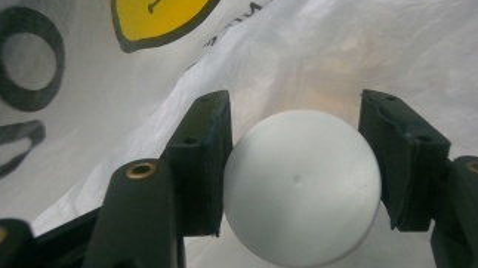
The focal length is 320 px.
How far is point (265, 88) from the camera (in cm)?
22.6
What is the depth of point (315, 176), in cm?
9.3
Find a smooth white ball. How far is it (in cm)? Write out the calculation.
Location: (301, 185)
Edges: (302, 110), (302, 267)
Apparent size = 267 − 110 = 157 px
Physical size ≈ 4.7 cm
Depth = focal length × physical size ÷ apparent size = 320 × 4.7 ÷ 157 = 9.6 cm
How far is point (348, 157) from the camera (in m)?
0.10
